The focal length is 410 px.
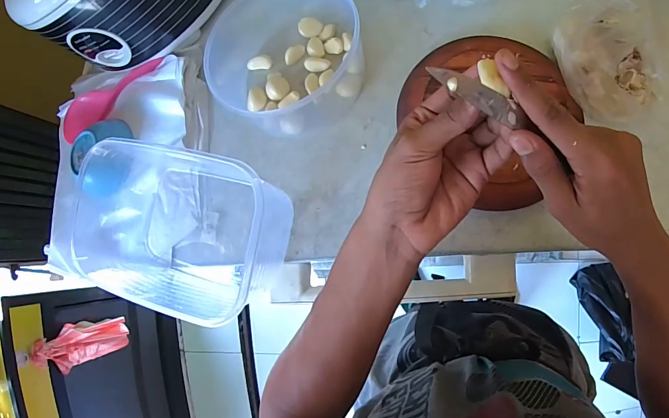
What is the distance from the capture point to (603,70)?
35.6 centimetres

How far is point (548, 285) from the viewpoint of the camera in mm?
1124

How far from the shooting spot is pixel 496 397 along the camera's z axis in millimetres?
254

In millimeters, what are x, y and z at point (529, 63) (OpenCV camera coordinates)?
(189, -158, 369)

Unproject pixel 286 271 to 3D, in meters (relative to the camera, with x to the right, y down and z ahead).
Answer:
(-0.054, 0.066, 0.441)

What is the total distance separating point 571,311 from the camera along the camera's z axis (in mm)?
1137

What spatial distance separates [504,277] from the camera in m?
0.40

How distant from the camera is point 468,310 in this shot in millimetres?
459

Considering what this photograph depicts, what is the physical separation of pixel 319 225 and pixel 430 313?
0.16 m

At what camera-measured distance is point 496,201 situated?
0.39 meters

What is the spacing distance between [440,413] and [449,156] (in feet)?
0.61

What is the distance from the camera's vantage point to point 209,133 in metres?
0.46

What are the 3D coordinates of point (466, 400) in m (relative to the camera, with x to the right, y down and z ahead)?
(0.095, 0.145, 0.272)

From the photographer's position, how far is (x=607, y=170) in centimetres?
19.6
